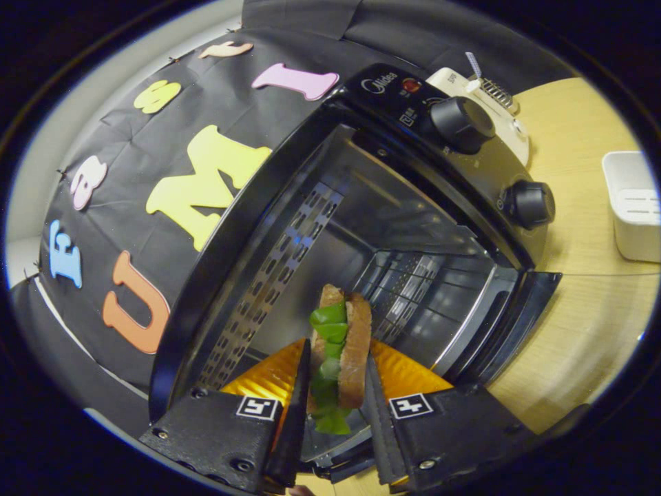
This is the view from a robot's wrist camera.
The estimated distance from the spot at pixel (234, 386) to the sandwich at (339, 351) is 6cm.
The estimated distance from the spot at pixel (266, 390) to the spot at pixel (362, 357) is 6cm.
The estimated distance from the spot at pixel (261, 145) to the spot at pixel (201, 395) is 66cm.
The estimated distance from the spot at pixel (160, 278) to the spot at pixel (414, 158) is 70cm.
